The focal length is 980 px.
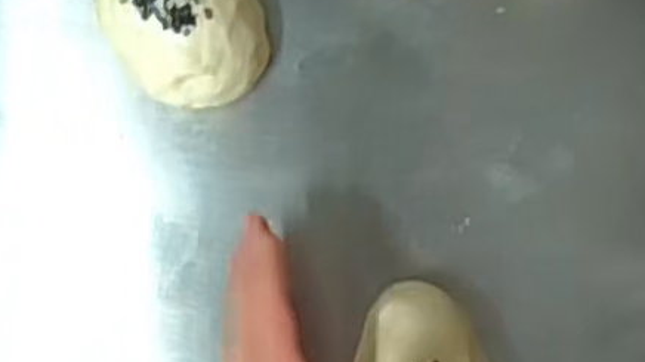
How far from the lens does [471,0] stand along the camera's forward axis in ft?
1.415

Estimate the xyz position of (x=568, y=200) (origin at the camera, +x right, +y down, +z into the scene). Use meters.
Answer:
(0.102, 0.008, 0.421)

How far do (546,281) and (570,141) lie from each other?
0.060m

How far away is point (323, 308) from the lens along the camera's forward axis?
0.418 meters

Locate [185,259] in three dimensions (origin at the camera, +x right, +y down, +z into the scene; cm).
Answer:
(-7.0, 4.0, 49.7)

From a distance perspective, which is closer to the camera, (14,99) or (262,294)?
(262,294)

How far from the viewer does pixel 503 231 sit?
0.422 meters

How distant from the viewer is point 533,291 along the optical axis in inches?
16.45

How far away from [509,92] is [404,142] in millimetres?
49

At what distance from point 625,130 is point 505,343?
102 mm

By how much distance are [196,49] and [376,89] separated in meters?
0.082

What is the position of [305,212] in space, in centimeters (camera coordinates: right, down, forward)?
(-0.8, 1.3, 42.3)

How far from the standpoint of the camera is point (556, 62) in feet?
1.410

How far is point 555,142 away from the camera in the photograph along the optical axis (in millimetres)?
424

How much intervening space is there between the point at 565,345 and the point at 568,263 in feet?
0.111

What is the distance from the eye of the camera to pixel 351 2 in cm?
43.5

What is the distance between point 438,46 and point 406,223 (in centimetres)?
7.7

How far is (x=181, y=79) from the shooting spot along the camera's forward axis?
1.308 feet

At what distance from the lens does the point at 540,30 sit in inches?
16.98
